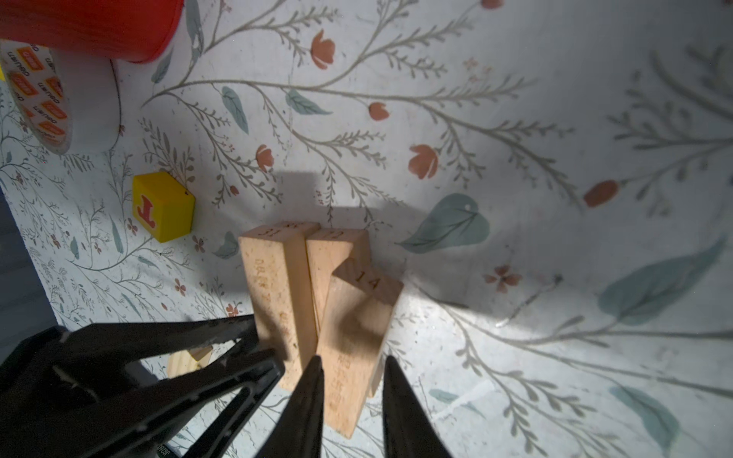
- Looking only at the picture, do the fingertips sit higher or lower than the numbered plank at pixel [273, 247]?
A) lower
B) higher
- A
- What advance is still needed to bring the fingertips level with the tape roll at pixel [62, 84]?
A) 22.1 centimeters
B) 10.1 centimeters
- B
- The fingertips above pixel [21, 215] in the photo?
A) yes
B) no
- B
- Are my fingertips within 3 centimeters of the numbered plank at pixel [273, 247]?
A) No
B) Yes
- A
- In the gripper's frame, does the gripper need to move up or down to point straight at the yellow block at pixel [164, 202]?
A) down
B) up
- B
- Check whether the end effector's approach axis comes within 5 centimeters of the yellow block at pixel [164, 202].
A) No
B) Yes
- A
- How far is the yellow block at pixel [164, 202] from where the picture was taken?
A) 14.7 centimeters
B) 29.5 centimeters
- A
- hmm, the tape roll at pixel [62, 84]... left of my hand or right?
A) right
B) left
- B
